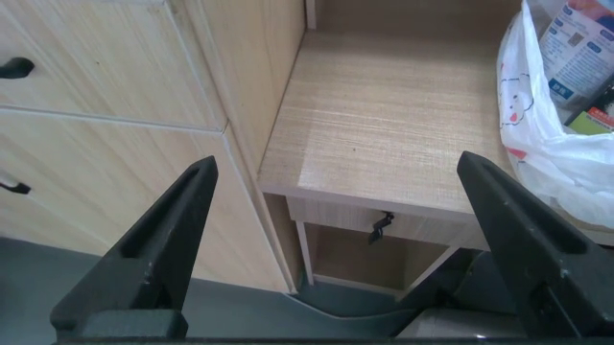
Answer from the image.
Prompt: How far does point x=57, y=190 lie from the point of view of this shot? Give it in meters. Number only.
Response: 0.474

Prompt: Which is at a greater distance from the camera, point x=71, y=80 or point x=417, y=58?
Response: point x=417, y=58

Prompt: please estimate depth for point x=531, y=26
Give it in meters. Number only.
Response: 0.363

